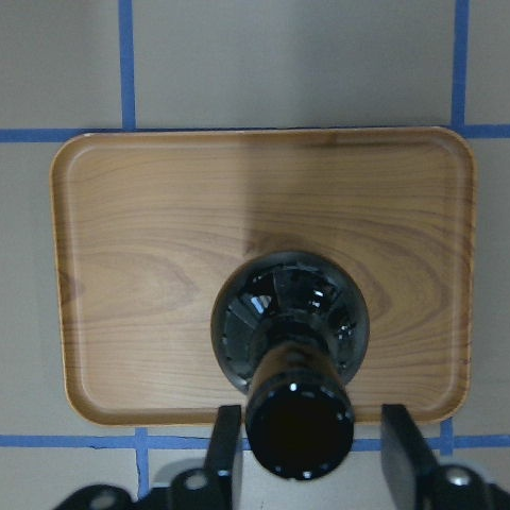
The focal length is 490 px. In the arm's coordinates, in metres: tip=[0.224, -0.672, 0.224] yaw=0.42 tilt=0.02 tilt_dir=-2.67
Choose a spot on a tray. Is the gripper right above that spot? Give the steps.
Tray: pixel (159, 213)
Where the gripper would land: (295, 300)
Gap right in the picture ≈ -0.102 m
Gap up in the picture ≈ 0.068 m
Picture right, in the arm's axes = (cos(yaw), sin(yaw)) = (cos(0.42), sin(0.42)) = (0.913, 0.408)
Picture up, in the arm's axes = (-sin(yaw), cos(yaw)) = (-0.408, 0.913)
Move = gap right × picture right + gap up × picture up = -0.102 × (0.913, 0.408) + 0.068 × (-0.408, 0.913) = (-0.121, 0.020) m
Goal = tip + move = (0.224, -0.672) + (-0.121, 0.020) = (0.103, -0.652) m
Length of the move = √((-0.121)² + 0.020²) = 0.123 m
Lined up (within 0.02 m)? 0.123 ≥ 0.02, so no
